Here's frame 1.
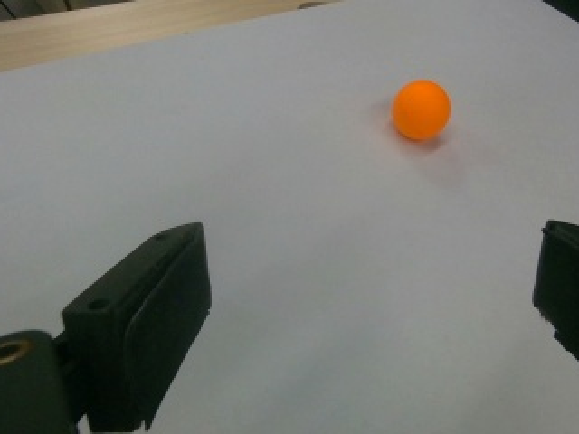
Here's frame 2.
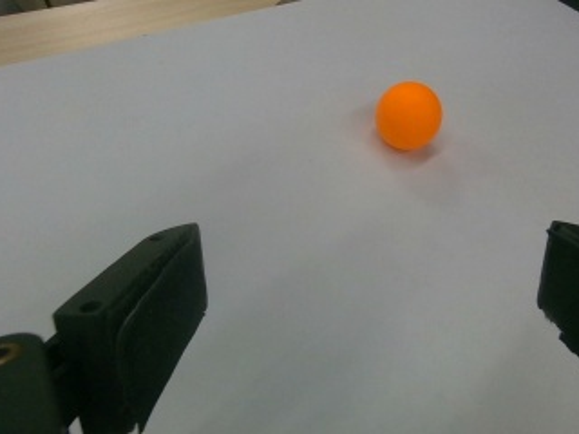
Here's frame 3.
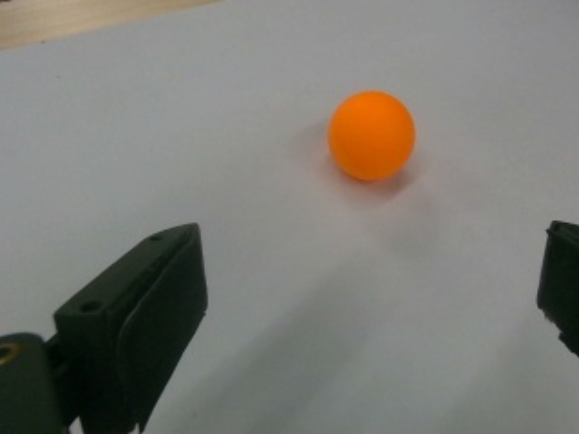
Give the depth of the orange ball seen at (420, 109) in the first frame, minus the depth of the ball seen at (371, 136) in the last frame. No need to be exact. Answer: 9 centimeters
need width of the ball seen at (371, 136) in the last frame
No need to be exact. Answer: about 4 centimeters
